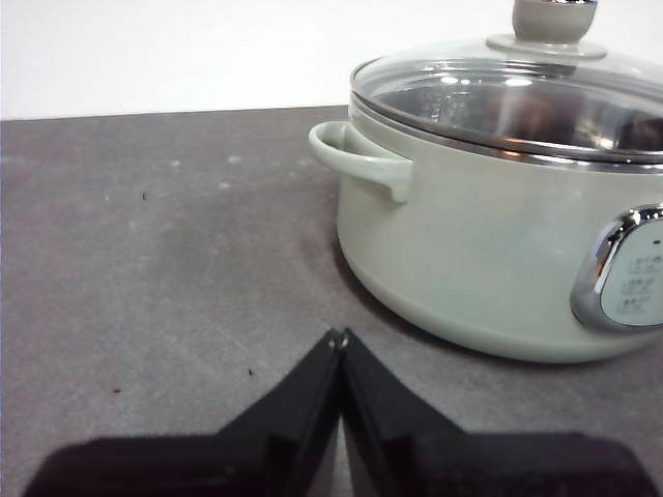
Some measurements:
[request] Camera-to-pot near 487,250 range?
[reply] approx. 235 mm
[request] Tell me the distance from the viewpoint to pixel 363,288.
[reply] approx. 345 mm
[request] Need to know the nearer one: pixel 303,233 or pixel 125,108.
[reply] pixel 303,233
[request] Find the real distance, not the image one, between pixel 303,233 and the pot near 487,250.
[reply] approx. 203 mm
